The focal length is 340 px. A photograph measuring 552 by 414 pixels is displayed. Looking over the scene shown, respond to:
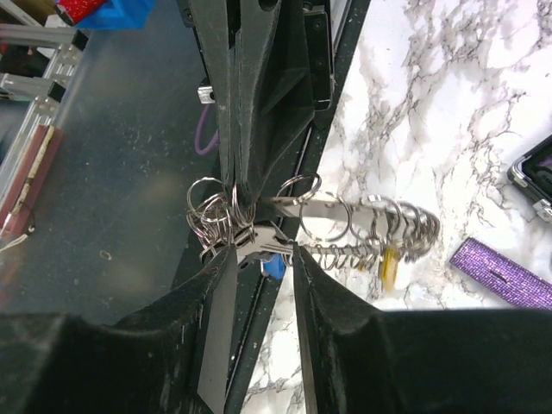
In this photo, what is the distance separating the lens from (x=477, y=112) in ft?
1.36

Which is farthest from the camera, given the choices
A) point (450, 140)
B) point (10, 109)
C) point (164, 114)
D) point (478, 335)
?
point (10, 109)

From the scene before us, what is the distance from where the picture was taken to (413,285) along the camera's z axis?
38.9 centimetres

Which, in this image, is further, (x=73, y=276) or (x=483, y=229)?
(x=73, y=276)

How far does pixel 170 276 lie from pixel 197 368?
43.4 centimetres

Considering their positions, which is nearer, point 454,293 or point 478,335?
point 478,335

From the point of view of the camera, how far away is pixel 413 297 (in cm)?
38.5

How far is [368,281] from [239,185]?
312 millimetres

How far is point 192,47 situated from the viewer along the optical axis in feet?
1.91

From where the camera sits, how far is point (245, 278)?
0.46 m

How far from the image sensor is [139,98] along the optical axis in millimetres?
593

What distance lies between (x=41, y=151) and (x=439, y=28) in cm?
65.5

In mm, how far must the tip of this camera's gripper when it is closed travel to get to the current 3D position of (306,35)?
105

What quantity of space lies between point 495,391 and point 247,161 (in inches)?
4.42

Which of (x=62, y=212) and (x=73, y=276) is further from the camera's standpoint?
(x=62, y=212)

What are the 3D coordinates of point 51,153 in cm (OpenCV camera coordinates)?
(-41.3, -10.1, 60.9)

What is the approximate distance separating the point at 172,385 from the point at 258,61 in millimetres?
115

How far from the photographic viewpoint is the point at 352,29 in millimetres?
500

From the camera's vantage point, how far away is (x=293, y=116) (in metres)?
0.17

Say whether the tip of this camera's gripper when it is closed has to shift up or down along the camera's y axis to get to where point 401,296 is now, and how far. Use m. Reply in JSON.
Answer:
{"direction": "down", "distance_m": 0.081}

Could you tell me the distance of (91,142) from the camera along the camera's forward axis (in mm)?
601

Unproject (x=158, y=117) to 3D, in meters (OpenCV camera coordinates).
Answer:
(-0.202, -0.153, 0.567)

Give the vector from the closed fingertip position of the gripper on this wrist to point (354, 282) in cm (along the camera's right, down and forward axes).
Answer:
(9.9, 6.9, 26.0)

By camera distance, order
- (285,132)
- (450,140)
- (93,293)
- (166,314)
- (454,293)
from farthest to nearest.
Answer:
(93,293) > (450,140) > (454,293) > (285,132) > (166,314)

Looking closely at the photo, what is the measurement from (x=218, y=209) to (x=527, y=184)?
1.145 ft

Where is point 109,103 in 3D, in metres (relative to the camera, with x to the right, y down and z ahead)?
(-0.309, -0.191, 0.613)

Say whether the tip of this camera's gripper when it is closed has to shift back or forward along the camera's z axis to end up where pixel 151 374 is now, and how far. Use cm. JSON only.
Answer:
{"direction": "back", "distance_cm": 9.5}
